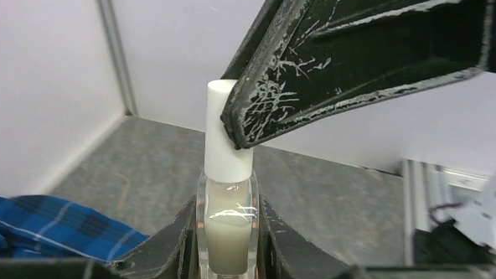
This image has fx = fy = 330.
[request] How far must the fingertips go to be at the white cap at (227, 165)? No need to be exact. Say it as you would aloud.
[reply] five centimetres
